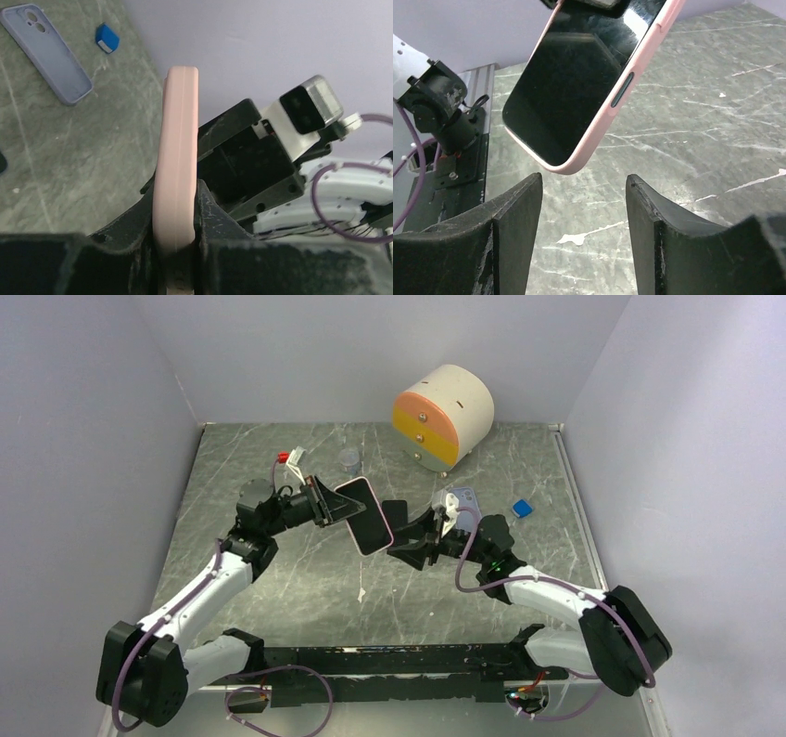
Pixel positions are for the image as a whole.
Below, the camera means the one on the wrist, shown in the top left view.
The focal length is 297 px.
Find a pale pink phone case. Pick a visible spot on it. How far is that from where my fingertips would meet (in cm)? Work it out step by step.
Where the fingertips would meet: pixel (182, 182), depth ≈ 14.9 cm
Pale pink phone case: pixel (178, 153), depth ≈ 9.8 cm
Forward = object depth − fingertip depth = 9.8 − 14.9 = -5.1 cm
Right of the fingertips ≈ 0.1 cm
Down from the fingertips ≈ -1.6 cm
Straight-line distance = √(forward² + right² + down²) = √((-5.1)² + 0.1² + (-1.6)²) = 5.3 cm
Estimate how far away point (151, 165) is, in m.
0.591
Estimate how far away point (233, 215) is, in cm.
25.3
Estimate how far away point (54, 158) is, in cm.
40.1
